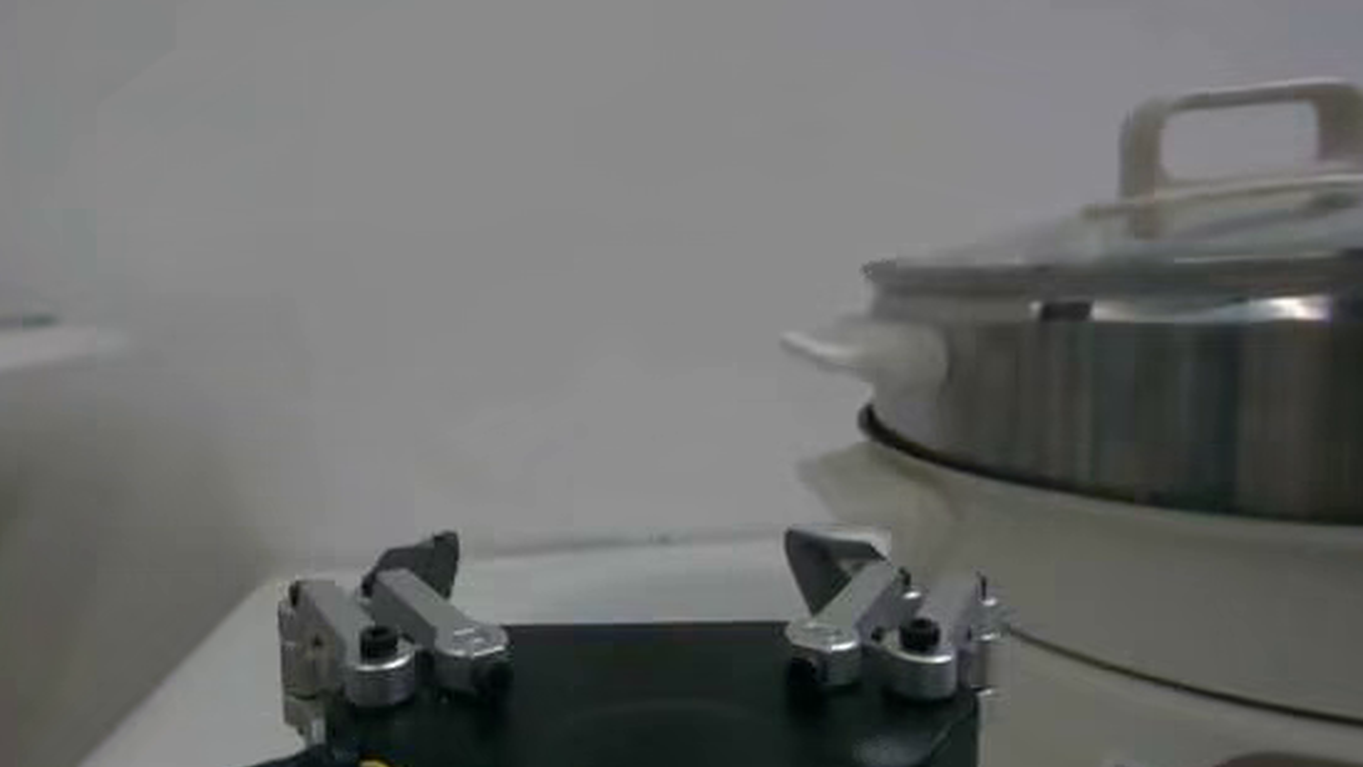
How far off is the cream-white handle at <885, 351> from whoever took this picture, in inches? Approximately 11.9 in.
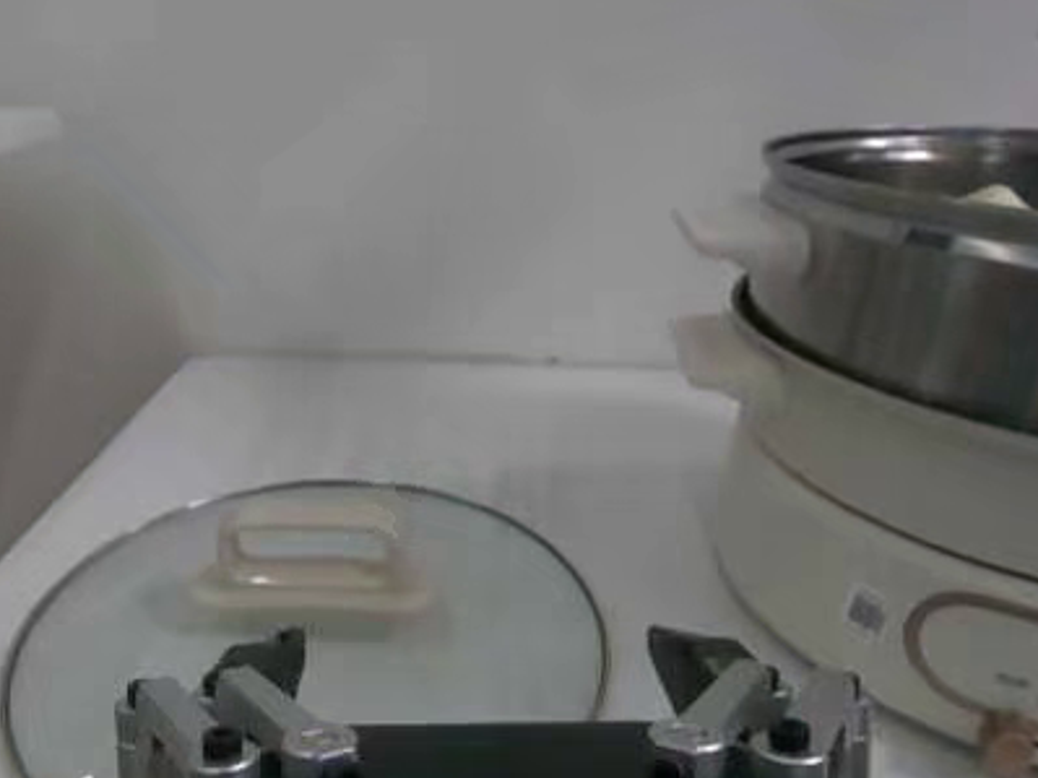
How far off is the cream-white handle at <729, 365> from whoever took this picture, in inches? Approximately 15.1 in.
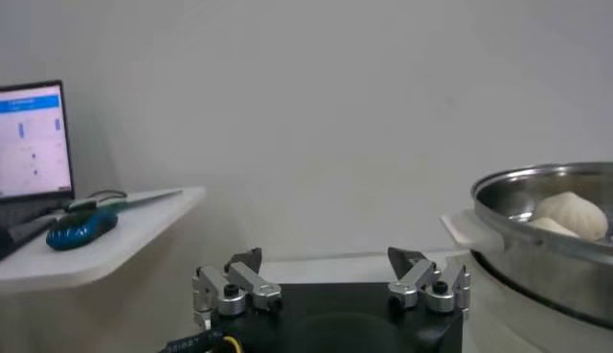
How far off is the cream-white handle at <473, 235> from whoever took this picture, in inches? Approximately 13.2 in.
